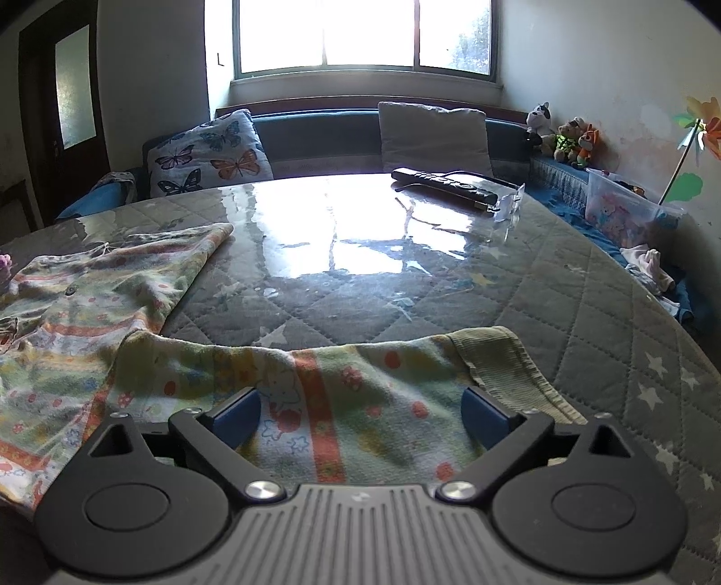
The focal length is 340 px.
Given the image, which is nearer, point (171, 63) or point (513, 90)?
point (171, 63)

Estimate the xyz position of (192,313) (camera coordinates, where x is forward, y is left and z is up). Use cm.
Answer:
(22.4, 12.3, -0.1)

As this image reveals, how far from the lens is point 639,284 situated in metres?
0.260

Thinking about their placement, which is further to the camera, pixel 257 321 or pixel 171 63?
pixel 171 63

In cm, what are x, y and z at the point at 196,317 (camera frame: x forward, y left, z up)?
(22.0, 11.8, -0.3)

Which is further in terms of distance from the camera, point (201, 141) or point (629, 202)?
point (201, 141)

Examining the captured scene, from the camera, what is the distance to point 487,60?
6.613 feet

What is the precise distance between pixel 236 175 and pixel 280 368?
1.505 meters

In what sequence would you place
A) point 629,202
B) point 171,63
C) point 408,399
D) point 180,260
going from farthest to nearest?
point 171,63, point 629,202, point 180,260, point 408,399

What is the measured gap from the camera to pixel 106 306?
0.767ft

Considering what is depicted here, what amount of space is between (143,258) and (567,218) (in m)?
1.496

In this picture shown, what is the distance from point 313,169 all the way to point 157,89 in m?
1.129

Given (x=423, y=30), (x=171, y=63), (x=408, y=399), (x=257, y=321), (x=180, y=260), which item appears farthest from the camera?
(x=423, y=30)

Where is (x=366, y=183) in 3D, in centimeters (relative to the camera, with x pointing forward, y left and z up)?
(47.1, -0.8, 19.0)

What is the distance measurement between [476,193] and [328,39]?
8.042 ft

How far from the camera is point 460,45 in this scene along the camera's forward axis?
194.1cm

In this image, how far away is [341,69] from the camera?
2029 mm

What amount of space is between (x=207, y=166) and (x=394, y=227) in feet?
4.618

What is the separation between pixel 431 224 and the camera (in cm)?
34.6

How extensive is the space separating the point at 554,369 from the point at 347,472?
0.136m

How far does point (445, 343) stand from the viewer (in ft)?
0.595

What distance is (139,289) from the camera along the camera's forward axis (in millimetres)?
241

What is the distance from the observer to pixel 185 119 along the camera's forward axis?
153.0 centimetres
